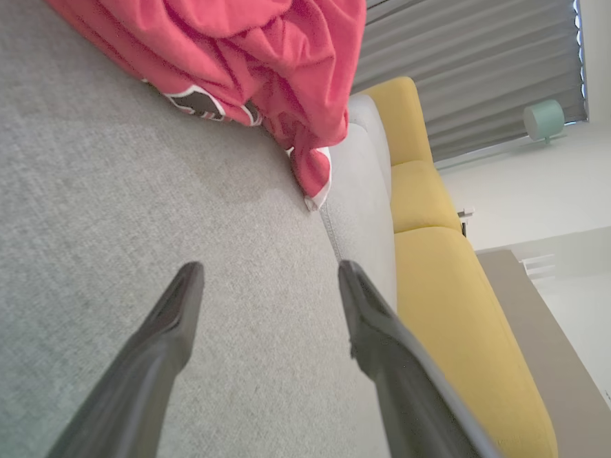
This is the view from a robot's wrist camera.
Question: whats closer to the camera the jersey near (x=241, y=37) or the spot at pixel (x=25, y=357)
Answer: the spot at pixel (x=25, y=357)

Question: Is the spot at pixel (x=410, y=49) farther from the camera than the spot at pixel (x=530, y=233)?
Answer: yes

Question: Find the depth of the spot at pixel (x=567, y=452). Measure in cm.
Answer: about 94.3cm

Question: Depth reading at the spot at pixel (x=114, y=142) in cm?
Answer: about 13.6cm

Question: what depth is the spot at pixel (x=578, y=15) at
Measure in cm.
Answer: about 295.8cm

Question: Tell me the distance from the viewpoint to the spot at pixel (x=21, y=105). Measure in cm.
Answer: about 10.4cm

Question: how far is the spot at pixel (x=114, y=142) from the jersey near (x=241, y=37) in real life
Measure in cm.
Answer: about 7.9cm

